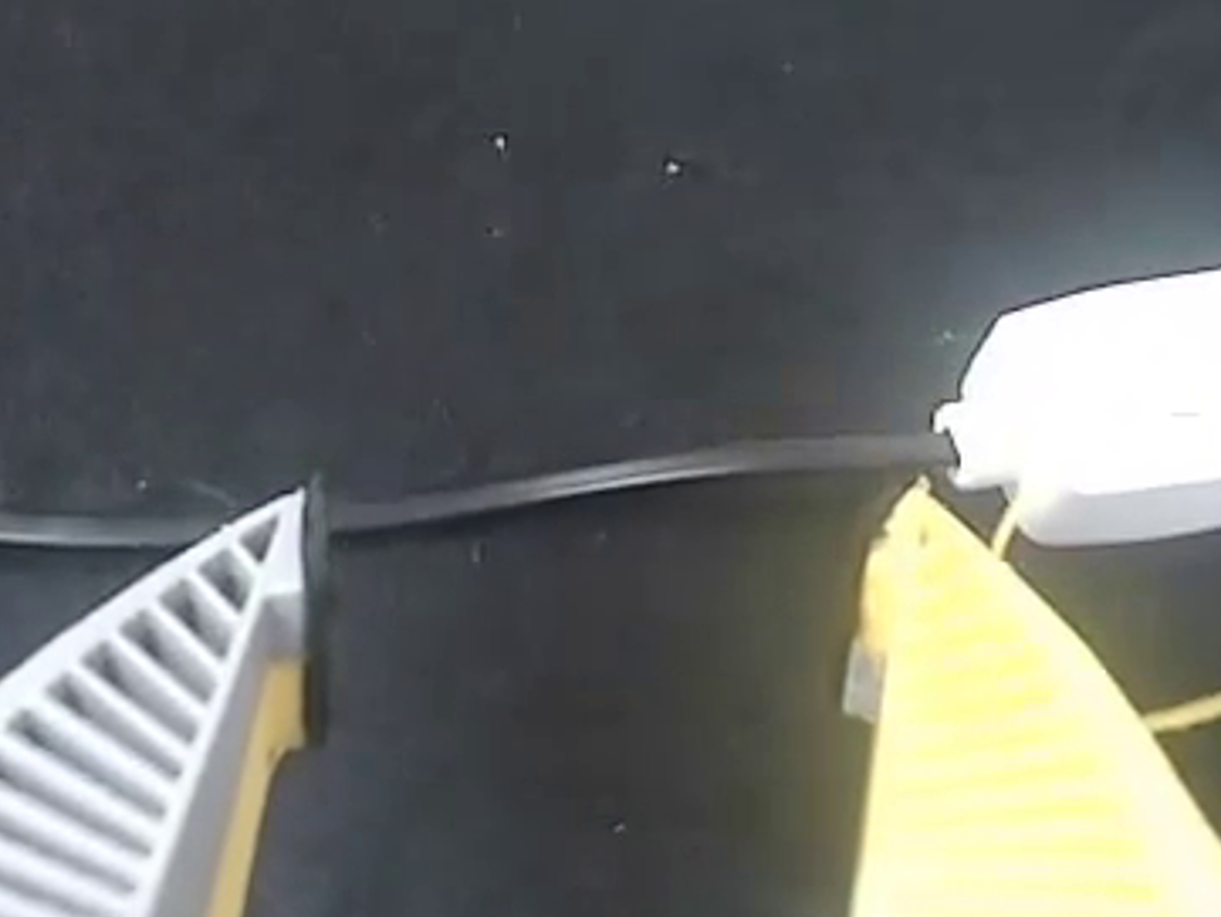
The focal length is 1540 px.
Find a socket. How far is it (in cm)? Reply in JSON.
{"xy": [1188, 400], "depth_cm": 19.6}
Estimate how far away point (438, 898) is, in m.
0.179
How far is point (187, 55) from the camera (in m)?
0.251
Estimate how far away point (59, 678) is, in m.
0.094
